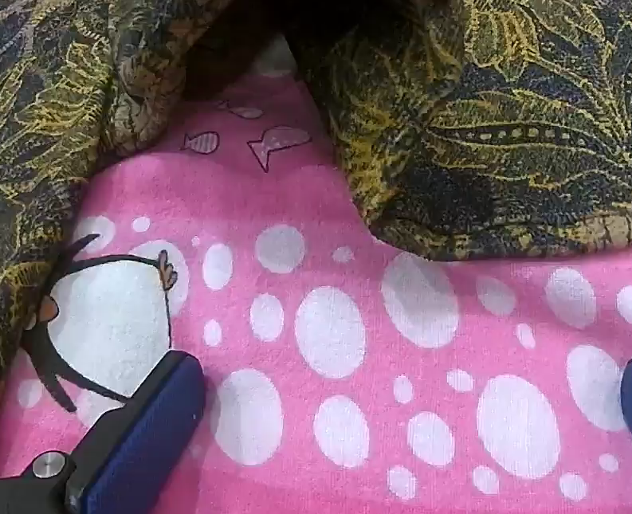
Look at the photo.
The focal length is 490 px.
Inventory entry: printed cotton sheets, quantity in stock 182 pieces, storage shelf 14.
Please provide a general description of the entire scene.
A pink cloth printed with pale ovals, small fish and a penguin-like figure is spread across the view. A dark fabric with a yellow botanical pattern lies over it along the top and left side. Parts of a gripper with blue pads are visible at the lower left and right edges.
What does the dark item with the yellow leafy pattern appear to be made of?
It appears to be made of woven or textured fabric.
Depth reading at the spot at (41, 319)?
around 11.2 cm
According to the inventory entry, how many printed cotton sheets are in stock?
The inventory entry lists 182 pieces in stock.
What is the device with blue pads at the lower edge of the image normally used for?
Gripping and picking up objects.
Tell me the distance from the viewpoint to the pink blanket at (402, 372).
around 9.9 cm
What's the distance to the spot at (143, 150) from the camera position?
around 13.4 cm
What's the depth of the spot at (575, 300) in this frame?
around 9.8 cm
